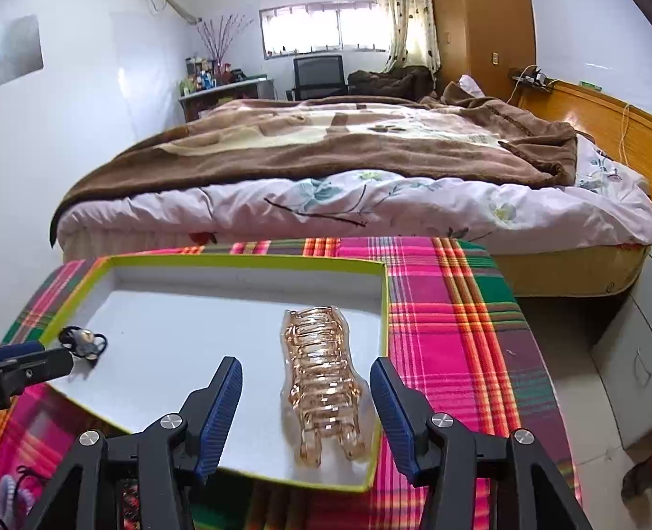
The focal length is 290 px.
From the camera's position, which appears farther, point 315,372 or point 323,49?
point 323,49

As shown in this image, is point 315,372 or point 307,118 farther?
point 307,118

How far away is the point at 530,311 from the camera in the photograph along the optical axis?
77.9 centimetres

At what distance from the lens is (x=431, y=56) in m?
1.907

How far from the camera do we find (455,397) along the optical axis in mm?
153

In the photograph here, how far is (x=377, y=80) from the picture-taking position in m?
1.933

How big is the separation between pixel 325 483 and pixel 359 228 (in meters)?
0.438

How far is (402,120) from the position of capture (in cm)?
104.5

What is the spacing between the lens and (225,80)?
6.999ft

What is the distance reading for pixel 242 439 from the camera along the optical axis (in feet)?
0.451

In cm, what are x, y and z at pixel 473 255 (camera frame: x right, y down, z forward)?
(14.6, -1.2, 26.3)

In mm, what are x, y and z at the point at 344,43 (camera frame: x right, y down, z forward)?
(211, -2004, 2076)

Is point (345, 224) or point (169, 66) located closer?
point (345, 224)

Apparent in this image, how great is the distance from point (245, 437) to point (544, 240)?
642 millimetres

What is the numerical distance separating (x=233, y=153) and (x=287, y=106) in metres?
1.021

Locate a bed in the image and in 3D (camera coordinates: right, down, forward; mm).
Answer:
(330, 161), at (12, -229, 621)

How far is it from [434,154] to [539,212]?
0.333 meters

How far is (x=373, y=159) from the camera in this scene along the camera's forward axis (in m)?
0.638
